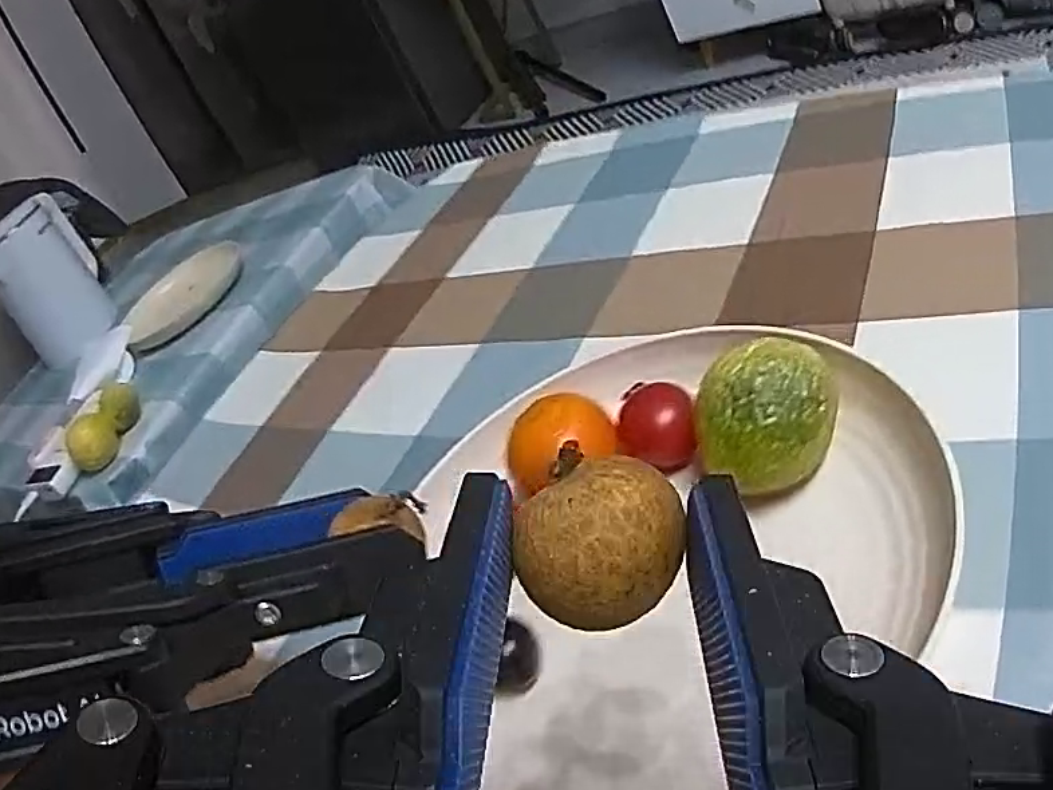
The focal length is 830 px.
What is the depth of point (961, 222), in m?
0.339
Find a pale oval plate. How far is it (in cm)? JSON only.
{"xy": [181, 297], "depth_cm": 91.6}
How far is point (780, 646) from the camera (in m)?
0.081
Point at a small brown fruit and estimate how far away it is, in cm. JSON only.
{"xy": [598, 545], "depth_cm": 11.4}
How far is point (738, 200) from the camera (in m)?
0.434
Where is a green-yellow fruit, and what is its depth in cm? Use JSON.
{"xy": [769, 394], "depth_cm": 24.4}
